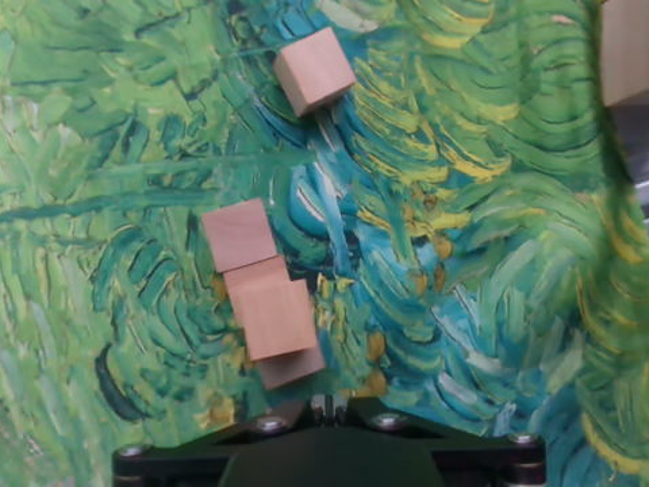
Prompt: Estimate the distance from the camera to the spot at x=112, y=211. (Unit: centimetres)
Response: 31.1 centimeters

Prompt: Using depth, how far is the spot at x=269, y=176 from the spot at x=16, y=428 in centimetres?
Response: 17.4 centimeters

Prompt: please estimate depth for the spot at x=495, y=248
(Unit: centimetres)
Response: 35.2 centimeters

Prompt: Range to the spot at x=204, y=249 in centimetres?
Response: 32.0 centimeters

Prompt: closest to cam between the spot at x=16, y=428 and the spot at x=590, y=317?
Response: The spot at x=16, y=428

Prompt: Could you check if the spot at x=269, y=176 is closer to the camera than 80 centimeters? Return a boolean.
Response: True

